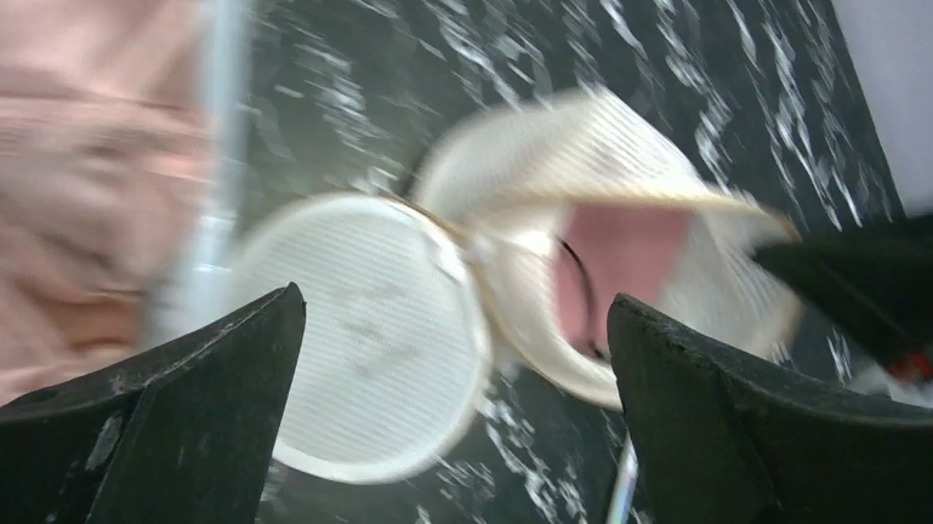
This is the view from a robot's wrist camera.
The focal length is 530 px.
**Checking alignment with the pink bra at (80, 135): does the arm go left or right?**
left

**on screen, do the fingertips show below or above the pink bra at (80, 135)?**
below

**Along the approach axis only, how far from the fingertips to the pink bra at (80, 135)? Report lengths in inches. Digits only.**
2.0

